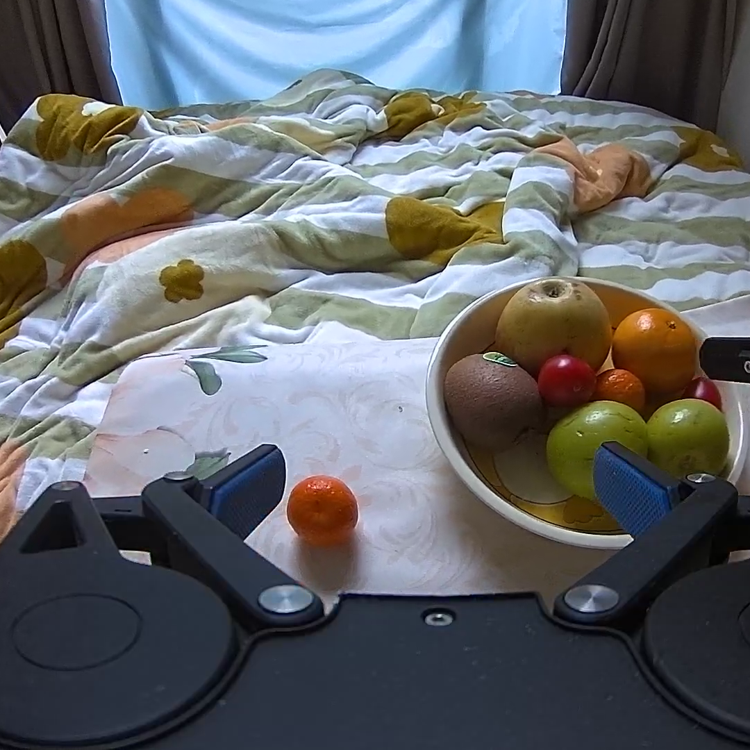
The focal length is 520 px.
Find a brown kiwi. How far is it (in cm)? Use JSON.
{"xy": [492, 401], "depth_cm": 27.5}
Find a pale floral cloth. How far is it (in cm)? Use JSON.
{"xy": [355, 424], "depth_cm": 31.5}
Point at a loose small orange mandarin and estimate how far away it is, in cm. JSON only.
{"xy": [322, 509], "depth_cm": 24.3}
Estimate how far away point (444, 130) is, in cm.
100.4
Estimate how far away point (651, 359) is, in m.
0.296
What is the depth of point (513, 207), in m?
0.722
